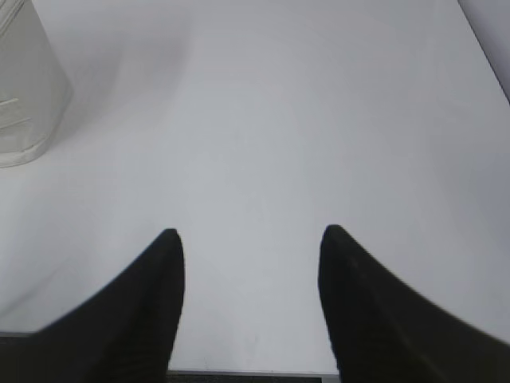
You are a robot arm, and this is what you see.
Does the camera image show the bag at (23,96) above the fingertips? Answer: Yes
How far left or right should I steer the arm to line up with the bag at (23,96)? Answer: Left: 0.201 metres
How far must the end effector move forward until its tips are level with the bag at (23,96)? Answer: Approximately 0.258 metres
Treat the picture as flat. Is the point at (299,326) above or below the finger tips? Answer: Below
